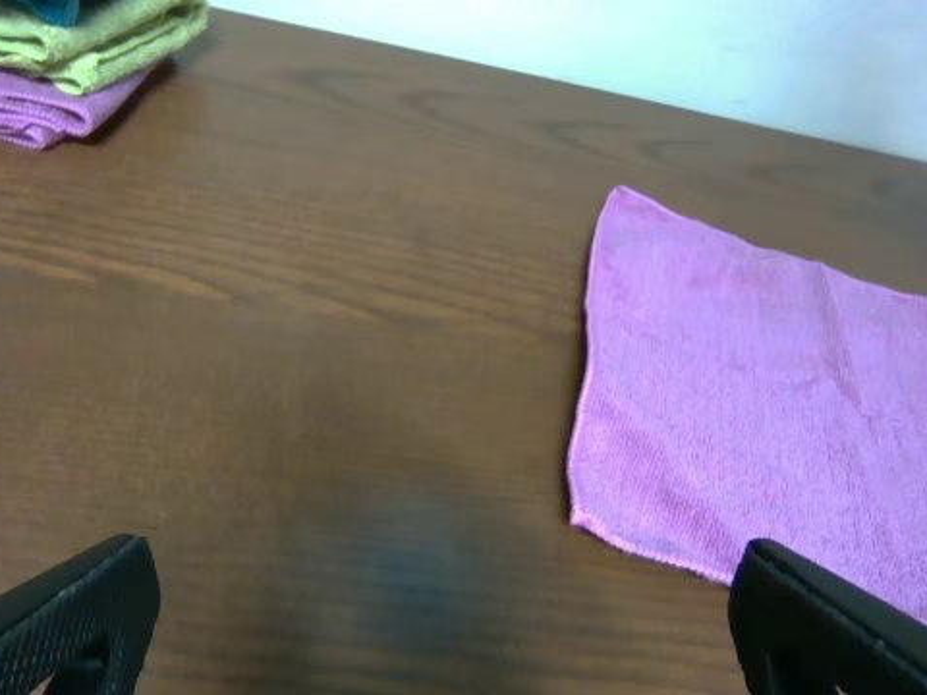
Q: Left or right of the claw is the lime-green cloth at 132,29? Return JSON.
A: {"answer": "left"}
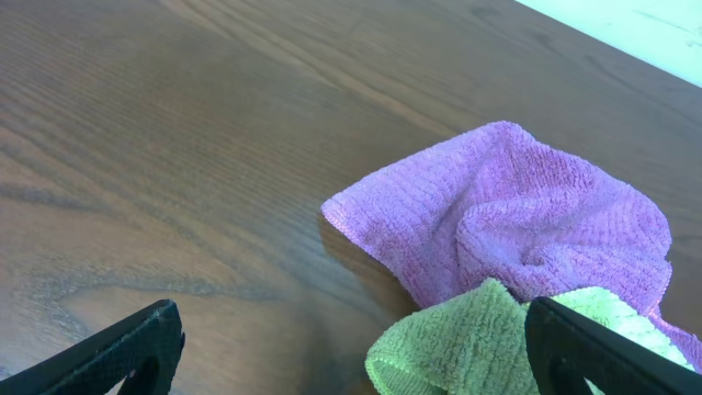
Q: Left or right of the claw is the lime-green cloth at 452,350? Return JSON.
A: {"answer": "right"}
